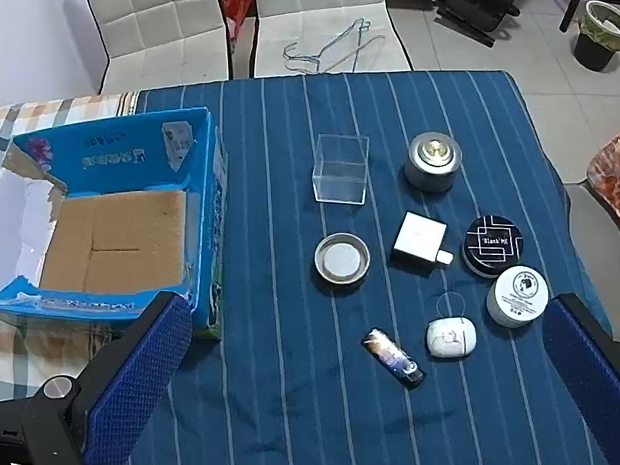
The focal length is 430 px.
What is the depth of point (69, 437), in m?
0.053
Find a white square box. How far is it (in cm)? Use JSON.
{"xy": [418, 243], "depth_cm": 49.8}
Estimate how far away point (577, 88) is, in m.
1.723
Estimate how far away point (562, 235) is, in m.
0.532
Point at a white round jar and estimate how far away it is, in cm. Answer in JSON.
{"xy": [519, 293], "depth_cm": 45.4}
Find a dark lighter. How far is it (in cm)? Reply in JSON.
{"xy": [395, 356], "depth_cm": 44.1}
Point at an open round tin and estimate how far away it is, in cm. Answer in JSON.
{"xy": [341, 258], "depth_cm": 49.2}
